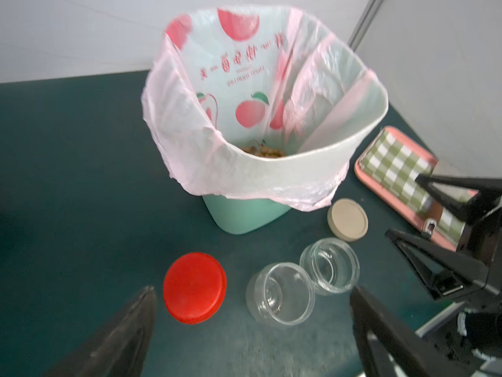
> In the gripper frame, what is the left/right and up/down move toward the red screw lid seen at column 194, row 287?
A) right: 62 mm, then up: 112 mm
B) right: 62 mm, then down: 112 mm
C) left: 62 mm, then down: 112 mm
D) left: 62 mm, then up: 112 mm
C
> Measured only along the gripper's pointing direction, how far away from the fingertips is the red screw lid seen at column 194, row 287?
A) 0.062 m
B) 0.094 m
B
